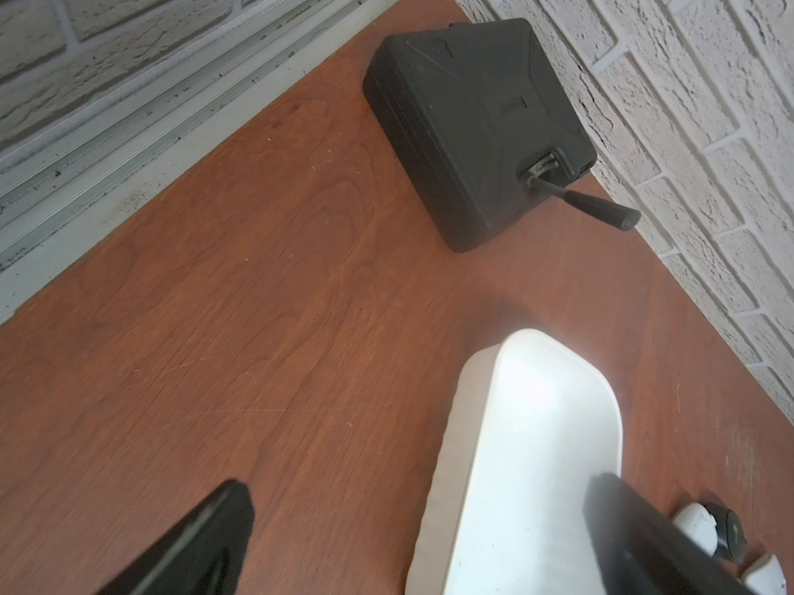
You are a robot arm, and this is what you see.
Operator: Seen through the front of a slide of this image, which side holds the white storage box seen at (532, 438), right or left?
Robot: Right
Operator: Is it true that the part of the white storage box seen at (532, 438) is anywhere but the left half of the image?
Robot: Yes
